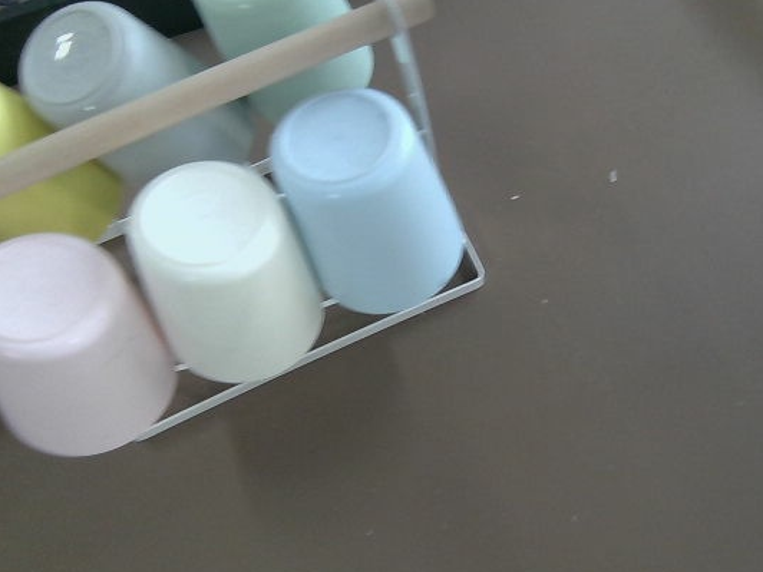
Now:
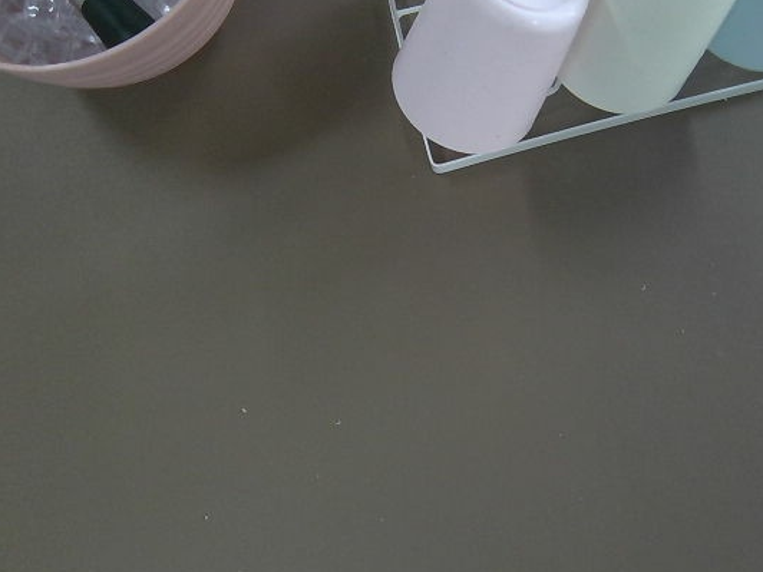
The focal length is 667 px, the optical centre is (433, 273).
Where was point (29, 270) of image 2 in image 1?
out of view
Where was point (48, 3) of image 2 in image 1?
out of view
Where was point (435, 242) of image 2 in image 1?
[138, 522]
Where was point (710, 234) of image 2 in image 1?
[426, 461]
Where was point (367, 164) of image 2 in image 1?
hidden
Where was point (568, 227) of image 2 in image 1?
[278, 479]
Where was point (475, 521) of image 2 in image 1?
out of view
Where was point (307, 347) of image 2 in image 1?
out of view
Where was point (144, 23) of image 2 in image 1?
out of view
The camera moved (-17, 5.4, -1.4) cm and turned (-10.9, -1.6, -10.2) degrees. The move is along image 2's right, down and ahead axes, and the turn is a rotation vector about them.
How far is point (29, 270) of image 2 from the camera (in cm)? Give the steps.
Match in image 1: out of view, so can't triangulate
Estimated depth ≈ 41.8 cm
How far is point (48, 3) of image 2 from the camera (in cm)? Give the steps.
Match in image 1: out of view, so can't triangulate
Estimated depth ≈ 38.7 cm
